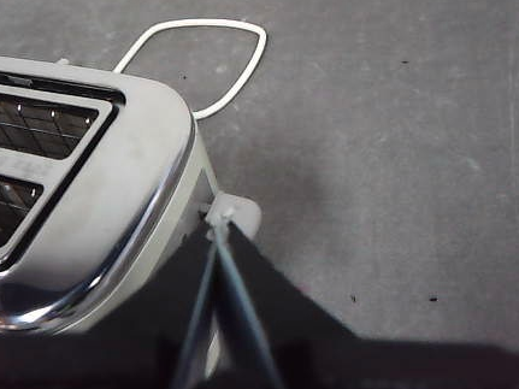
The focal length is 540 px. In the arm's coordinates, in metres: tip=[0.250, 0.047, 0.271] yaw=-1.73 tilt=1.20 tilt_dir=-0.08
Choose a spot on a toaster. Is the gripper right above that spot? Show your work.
Toaster: pixel (12, 194)
Where the gripper would land: below the picture
Error right in the picture ≈ -0.131 m
Error up in the picture ≈ 0.105 m
Picture right, in the arm's axes = (cos(yaw), sin(yaw)) = (cos(-1.73), sin(-1.73)) = (-0.159, -0.987)
Picture up, in the arm's axes = (-sin(yaw), cos(yaw)) = (0.987, -0.159)
Move = error right × picture right + error up × picture up = -0.131 × (-0.159, -0.987) + 0.105 × (0.987, -0.159) = (0.124, 0.113) m
Target = tip + move = (0.250, 0.047) + (0.124, 0.113) = (0.374, 0.160) m
Distance to move = √(0.124² + 0.113²) = 0.168 m
Lined up (within 0.02 m)? 0.168 ≥ 0.02, so no
